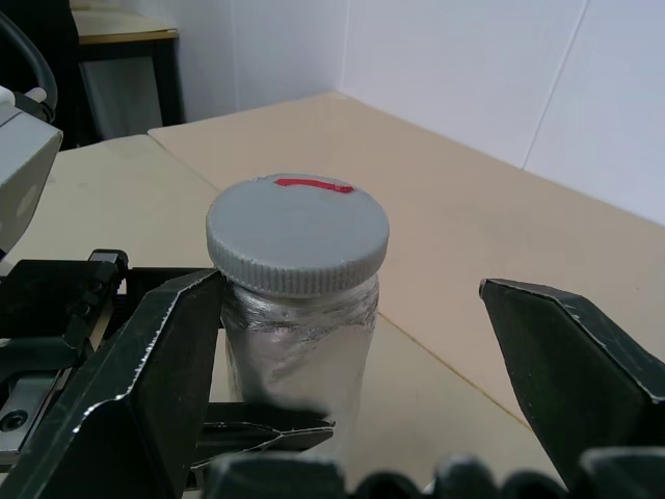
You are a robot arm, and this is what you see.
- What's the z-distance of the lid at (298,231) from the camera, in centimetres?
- Roughly 9.2 centimetres
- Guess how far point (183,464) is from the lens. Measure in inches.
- Roughly 2.7 inches
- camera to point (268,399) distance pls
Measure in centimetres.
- Roughly 10.9 centimetres
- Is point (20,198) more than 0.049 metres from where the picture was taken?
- Yes
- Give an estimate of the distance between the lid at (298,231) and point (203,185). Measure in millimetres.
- Roughly 434 millimetres
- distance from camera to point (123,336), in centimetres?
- Roughly 6.4 centimetres
